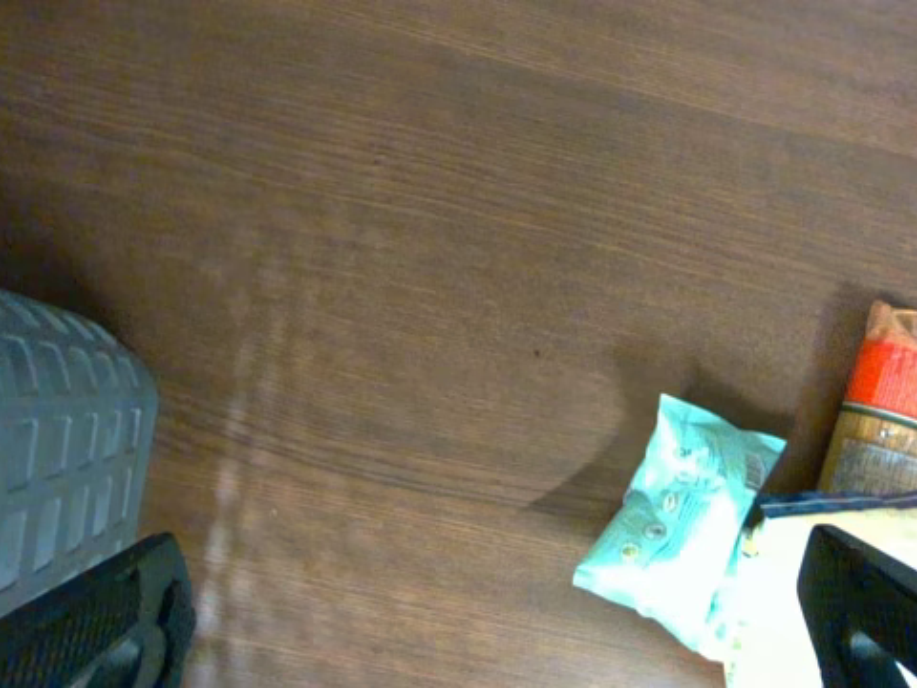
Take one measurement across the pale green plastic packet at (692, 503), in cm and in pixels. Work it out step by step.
Physical size ≈ 11.5 cm
Endpoints: (648, 616), (724, 422)
Size in pixels = √((724 − 648)² + (616 − 422)²) = 208 px
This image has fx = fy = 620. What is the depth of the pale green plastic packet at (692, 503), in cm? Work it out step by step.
Distance = focal length × physical size ÷ size in pixels = 620 × 11.5 ÷ 208 = 34.3 cm
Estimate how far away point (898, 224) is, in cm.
39.5
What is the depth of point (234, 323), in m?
0.37
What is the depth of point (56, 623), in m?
0.07
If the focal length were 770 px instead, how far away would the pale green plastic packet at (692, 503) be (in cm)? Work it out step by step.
Distance = focal length × physical size ÷ size in pixels = 770 × 11.5 ÷ 208 = 42.6 cm
